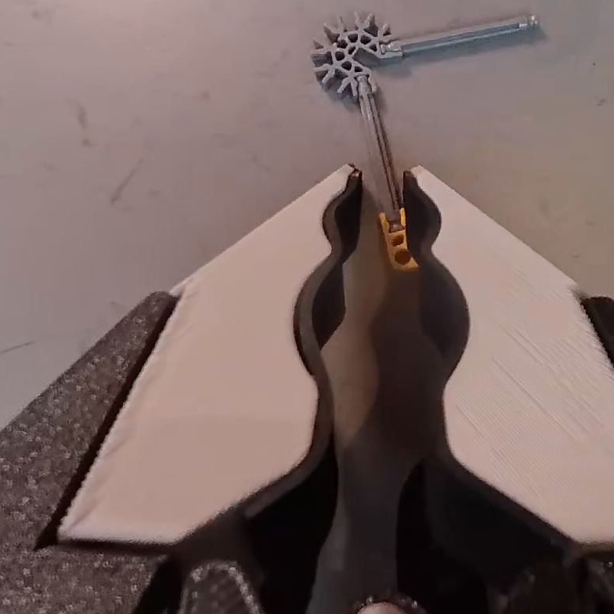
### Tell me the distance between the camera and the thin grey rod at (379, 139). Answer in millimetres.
152 millimetres.

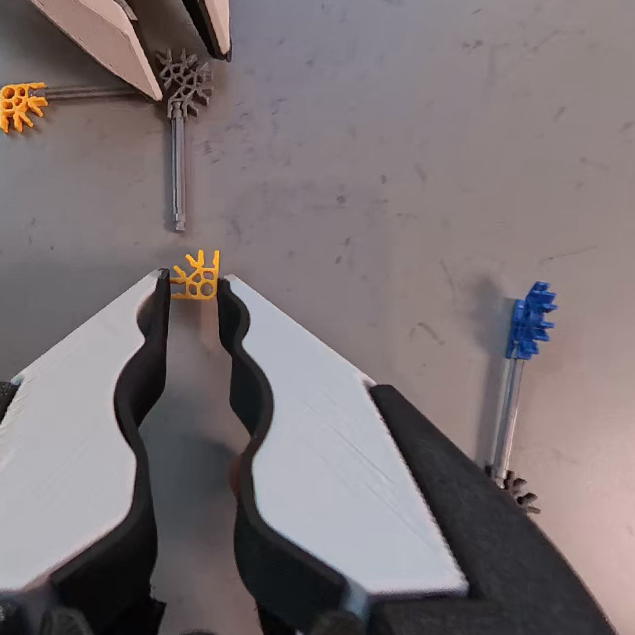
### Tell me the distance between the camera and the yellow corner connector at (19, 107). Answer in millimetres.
151 millimetres.

